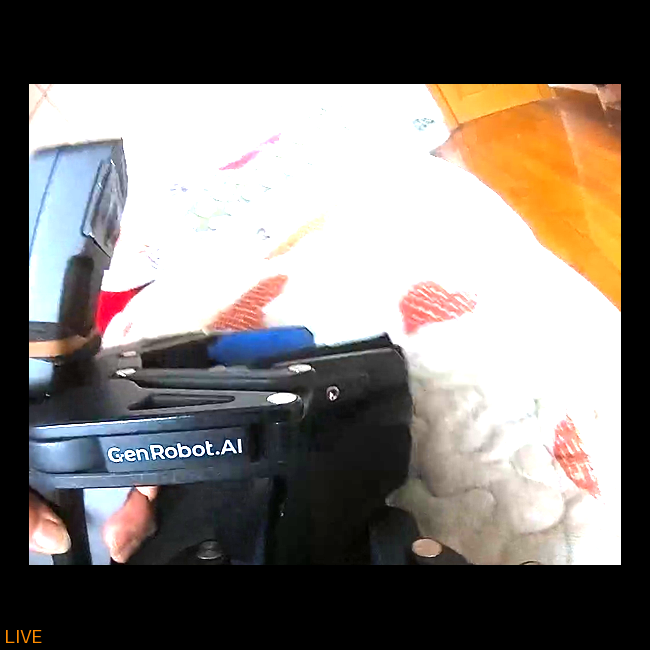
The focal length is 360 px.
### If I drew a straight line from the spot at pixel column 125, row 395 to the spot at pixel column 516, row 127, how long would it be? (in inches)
About 100.5 inches.

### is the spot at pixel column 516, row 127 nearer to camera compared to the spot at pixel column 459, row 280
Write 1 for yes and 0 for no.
0

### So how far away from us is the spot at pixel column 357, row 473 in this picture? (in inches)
About 3.6 inches.

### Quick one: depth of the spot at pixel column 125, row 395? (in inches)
About 3.0 inches.

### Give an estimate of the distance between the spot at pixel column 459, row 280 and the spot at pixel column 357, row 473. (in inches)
About 5.6 inches.

